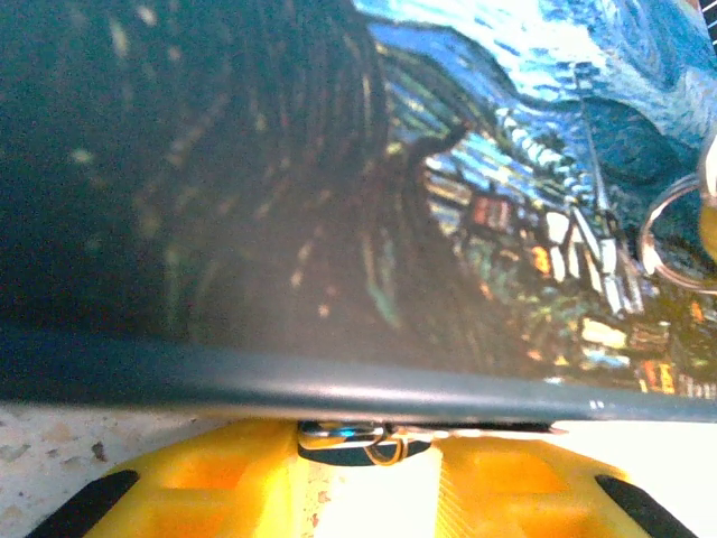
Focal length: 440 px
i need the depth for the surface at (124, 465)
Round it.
approx. 7 cm
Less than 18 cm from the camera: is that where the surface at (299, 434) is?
yes
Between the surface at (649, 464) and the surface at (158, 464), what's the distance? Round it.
approx. 20 cm
